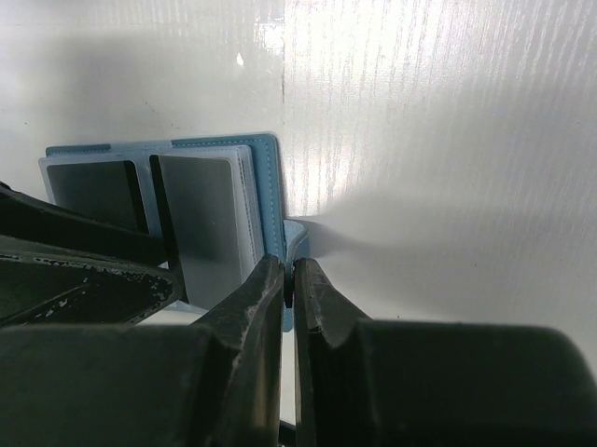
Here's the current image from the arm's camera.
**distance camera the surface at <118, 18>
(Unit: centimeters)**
around 17.8 cm

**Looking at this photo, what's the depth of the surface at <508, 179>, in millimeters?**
around 136 mm

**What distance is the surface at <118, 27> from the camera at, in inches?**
around 7.1 in

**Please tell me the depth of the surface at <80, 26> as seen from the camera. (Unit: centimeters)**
around 18.8 cm

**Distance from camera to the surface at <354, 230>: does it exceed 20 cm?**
nope

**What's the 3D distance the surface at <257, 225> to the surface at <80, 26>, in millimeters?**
around 140 mm

